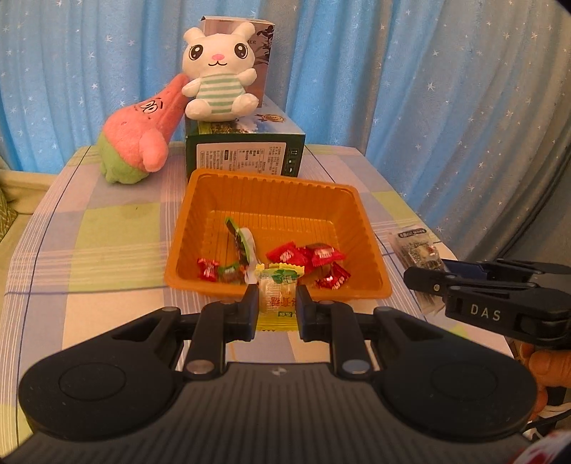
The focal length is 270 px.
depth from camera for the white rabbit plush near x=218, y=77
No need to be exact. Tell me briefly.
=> I'd say 368 mm.
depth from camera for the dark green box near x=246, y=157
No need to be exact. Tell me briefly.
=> I'd say 438 mm.
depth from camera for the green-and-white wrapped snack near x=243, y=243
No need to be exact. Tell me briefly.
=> I'd say 363 mm.
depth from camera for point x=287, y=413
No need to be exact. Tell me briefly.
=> I'd say 45 mm.
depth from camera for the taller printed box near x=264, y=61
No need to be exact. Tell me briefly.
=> I'd say 453 mm.
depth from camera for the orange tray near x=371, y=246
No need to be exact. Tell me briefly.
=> I'd say 358 mm.
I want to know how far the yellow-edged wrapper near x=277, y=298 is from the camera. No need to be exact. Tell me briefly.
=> Depth: 147 mm.
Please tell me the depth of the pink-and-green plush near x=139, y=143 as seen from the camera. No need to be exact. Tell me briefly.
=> About 408 mm.
